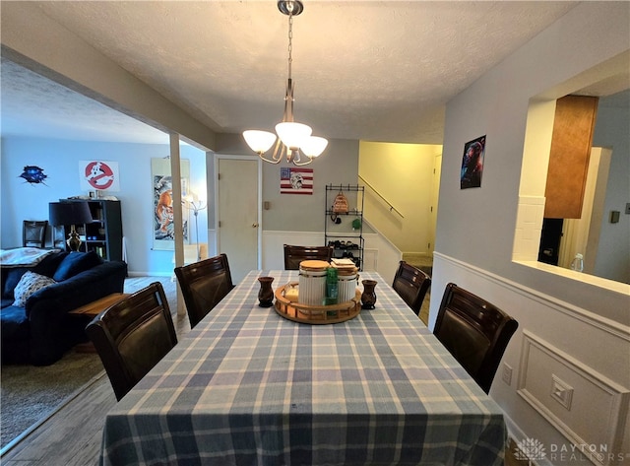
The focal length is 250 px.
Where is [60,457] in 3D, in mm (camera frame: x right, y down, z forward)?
(-1336, 1178, 1322)

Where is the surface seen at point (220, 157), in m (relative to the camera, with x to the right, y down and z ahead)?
(-1.45, -1.16, 3.85)

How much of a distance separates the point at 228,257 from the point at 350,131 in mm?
2643

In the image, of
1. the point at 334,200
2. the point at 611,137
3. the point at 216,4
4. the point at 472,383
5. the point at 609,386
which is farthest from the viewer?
the point at 334,200

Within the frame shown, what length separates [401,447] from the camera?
2.20ft

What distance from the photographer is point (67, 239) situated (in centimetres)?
398

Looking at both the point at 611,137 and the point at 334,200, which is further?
the point at 334,200

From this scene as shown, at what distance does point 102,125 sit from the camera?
11.0 feet

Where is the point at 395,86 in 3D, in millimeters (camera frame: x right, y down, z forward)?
(664, -1213, 2084)

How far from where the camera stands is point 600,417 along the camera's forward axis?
1.08 metres

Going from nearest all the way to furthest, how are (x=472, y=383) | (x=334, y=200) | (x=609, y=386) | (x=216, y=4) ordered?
(x=472, y=383) → (x=609, y=386) → (x=216, y=4) → (x=334, y=200)

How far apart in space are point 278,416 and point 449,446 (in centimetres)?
47

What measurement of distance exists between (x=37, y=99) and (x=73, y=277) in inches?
72.9

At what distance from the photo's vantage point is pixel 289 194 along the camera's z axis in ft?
13.0

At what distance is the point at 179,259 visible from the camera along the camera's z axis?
2.87 meters

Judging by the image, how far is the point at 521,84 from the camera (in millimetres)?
1537

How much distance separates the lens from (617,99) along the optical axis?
1.98 meters

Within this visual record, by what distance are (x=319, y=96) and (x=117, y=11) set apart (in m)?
1.48

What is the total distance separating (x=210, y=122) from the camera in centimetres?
328

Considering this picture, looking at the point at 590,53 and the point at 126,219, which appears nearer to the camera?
the point at 590,53

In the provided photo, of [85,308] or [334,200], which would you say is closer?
[85,308]

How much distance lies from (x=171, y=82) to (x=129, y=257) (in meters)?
3.58

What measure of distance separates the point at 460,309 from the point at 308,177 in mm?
3113
